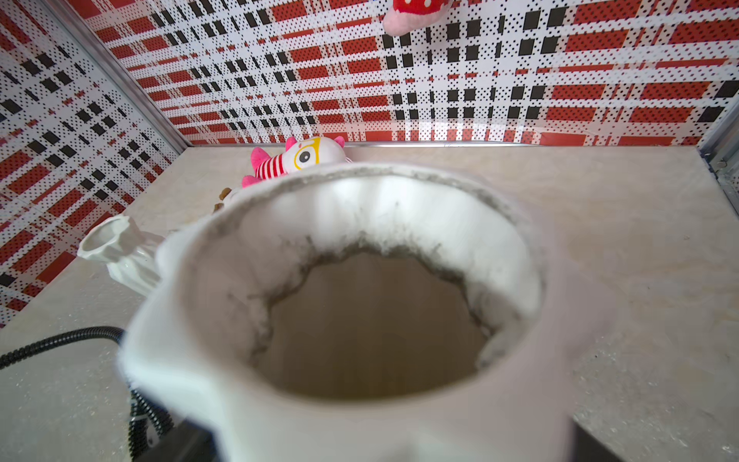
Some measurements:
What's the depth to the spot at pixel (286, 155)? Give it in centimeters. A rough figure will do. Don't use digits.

Forty-seven centimetres.

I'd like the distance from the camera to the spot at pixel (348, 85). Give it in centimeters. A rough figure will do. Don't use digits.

Fifty-three centimetres.

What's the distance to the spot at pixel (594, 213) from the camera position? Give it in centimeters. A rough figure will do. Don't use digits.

Thirty-six centimetres.

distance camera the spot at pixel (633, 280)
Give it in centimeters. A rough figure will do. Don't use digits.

Thirty centimetres.

